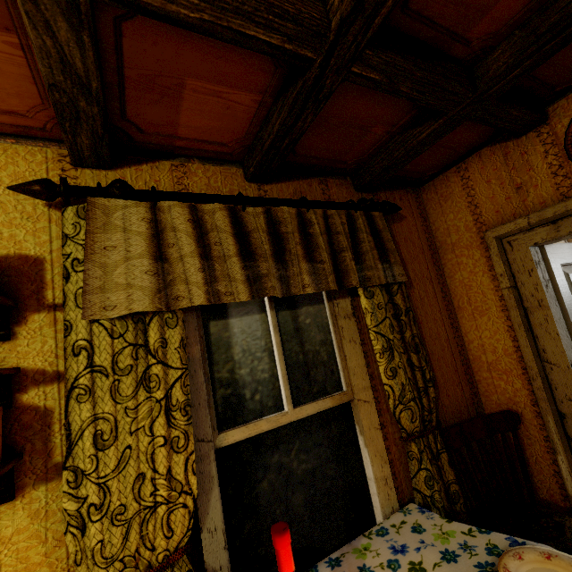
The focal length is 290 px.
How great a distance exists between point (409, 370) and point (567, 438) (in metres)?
1.06

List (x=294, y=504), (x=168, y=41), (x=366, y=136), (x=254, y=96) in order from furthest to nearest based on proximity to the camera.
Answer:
(x=366, y=136) → (x=294, y=504) → (x=254, y=96) → (x=168, y=41)

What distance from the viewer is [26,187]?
1062 millimetres

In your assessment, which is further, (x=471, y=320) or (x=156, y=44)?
(x=471, y=320)

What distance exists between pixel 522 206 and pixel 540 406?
1.29 meters

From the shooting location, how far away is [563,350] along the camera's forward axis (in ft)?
5.71

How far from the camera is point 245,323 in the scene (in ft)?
5.16

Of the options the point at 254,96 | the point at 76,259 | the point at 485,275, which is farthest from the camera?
the point at 485,275

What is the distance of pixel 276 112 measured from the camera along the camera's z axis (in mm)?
1317

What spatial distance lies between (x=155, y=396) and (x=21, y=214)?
3.09ft

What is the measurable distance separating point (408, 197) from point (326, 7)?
1.70 m

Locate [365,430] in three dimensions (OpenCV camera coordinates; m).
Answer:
(0.46, 0.85, 1.68)

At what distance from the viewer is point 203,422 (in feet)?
4.26

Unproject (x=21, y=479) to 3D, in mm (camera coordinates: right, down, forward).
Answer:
(-932, 683, 1010)

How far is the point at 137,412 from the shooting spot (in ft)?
3.56

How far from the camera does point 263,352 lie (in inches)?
62.1

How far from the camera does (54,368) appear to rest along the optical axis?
44.1 inches

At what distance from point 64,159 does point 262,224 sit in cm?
94

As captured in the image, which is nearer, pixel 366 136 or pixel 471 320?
pixel 366 136

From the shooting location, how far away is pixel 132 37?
3.14ft

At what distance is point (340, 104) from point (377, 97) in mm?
188

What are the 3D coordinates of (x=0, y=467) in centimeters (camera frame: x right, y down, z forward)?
(-88, 56, 88)

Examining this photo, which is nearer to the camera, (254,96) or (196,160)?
(254,96)
